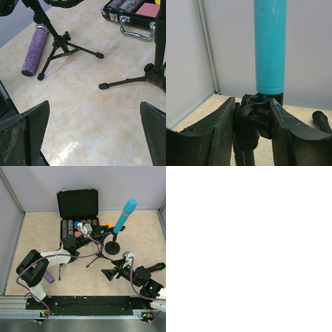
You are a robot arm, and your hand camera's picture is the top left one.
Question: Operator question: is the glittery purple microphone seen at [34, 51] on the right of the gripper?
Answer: no

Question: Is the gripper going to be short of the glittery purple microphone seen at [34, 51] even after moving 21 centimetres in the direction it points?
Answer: yes

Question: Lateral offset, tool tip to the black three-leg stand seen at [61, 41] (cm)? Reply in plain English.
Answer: Best guess: 9.6 centimetres left.

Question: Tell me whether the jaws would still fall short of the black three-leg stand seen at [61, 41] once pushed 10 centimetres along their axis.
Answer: yes

